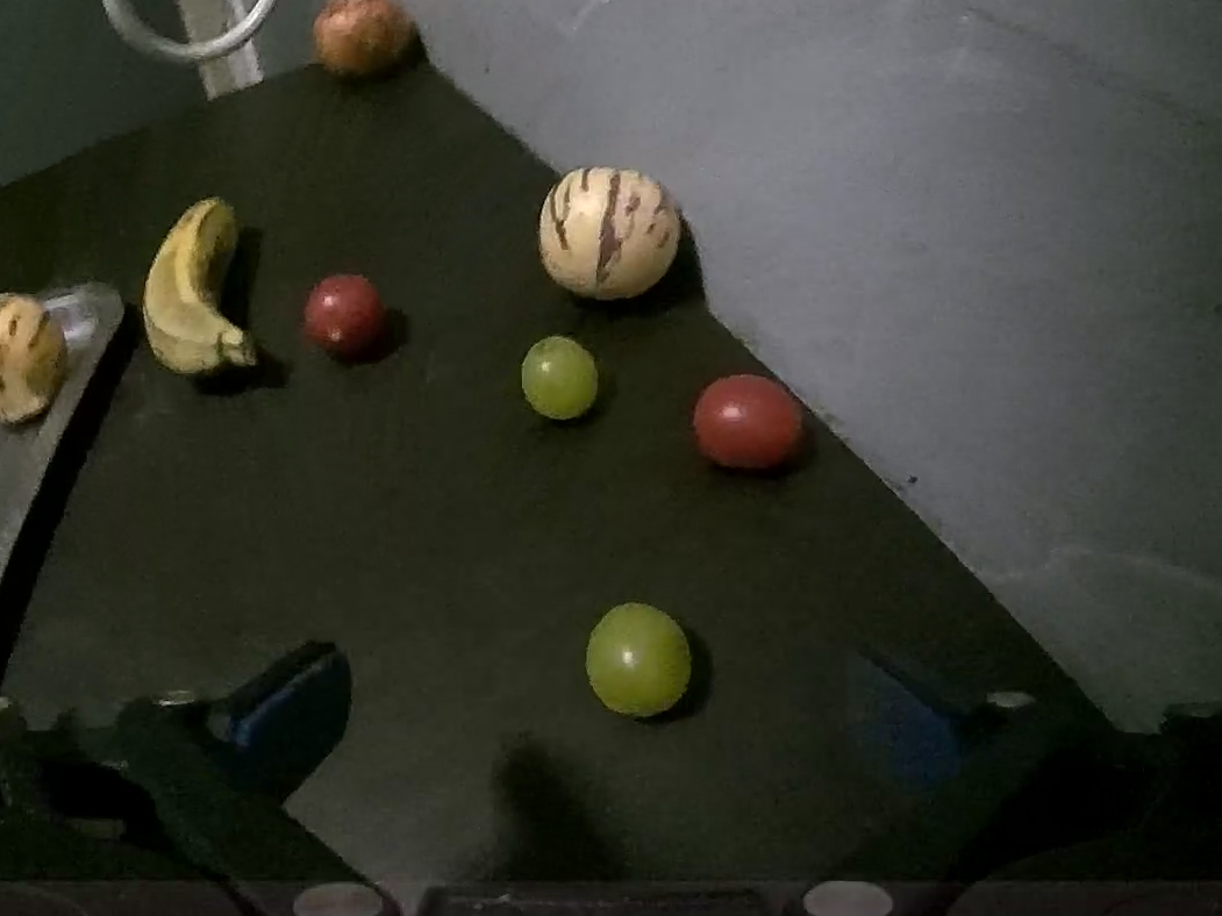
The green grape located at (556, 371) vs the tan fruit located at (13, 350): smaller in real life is the green grape.
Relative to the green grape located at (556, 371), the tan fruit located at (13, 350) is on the left in the image.
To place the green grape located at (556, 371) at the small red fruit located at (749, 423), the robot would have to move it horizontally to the right in the image.
